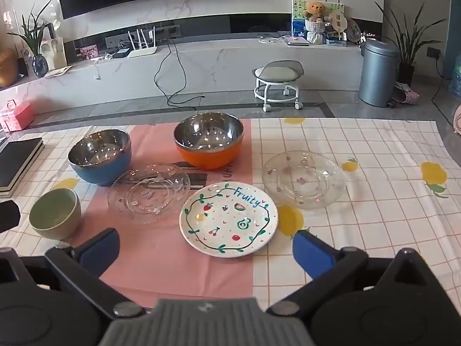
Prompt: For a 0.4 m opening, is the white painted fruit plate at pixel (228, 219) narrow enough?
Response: yes

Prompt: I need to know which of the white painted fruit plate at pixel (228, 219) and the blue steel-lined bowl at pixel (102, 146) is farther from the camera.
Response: the blue steel-lined bowl

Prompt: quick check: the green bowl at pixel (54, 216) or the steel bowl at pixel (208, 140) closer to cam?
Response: the green bowl

